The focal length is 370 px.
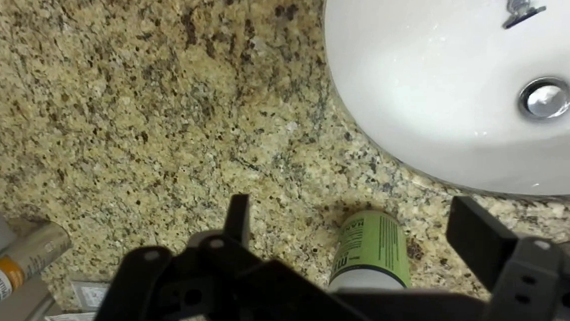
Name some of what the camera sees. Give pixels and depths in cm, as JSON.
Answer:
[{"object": "sink", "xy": [412, 93], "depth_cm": 45.0}, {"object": "green bottle", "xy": [370, 245], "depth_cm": 31.6}]

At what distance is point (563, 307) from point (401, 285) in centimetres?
17.8

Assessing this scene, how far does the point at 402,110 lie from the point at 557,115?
18.1 cm

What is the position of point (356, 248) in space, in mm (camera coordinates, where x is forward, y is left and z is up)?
(316, -62, -75)

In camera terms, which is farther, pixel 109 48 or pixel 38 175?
pixel 38 175

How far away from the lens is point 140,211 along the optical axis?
467 mm

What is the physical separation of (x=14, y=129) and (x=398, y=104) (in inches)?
19.20

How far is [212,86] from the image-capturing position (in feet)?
1.238

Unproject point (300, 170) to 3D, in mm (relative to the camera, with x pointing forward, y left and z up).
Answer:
(387, -16, -10)

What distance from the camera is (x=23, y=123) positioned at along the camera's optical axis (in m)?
0.464

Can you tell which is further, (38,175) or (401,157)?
(38,175)

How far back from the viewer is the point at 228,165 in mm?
407

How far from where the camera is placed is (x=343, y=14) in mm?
341

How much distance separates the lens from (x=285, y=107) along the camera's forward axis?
366 millimetres

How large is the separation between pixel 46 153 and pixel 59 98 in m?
0.085

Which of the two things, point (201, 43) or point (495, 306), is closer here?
point (495, 306)

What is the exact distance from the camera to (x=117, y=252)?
507 mm

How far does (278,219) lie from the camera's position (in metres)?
0.417
